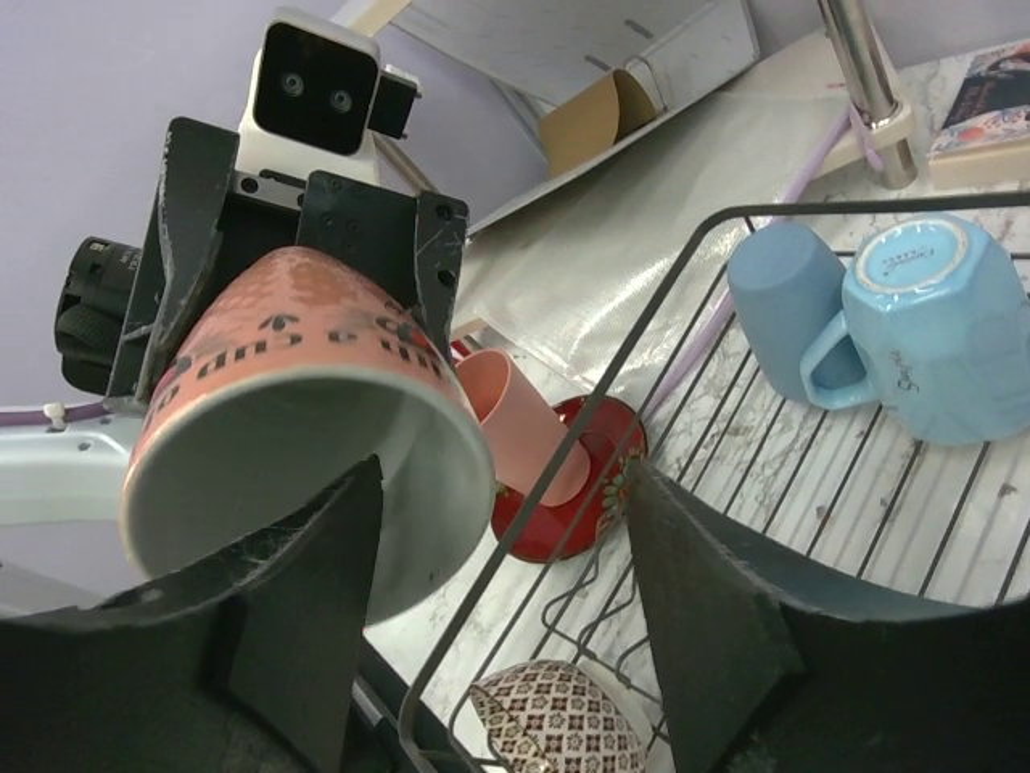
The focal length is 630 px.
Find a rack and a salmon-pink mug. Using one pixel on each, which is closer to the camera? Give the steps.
Rack: pixel (924, 519), depth ~ 35.4 cm
Salmon-pink mug: pixel (306, 374), depth ~ 10.1 cm
Depths: 10.1 < 35.4
Closer to the camera: salmon-pink mug
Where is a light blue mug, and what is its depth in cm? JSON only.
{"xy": [935, 318], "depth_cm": 28.4}
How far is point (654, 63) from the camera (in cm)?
72.0
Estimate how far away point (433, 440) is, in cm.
14.1
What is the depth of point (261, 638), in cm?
7.7
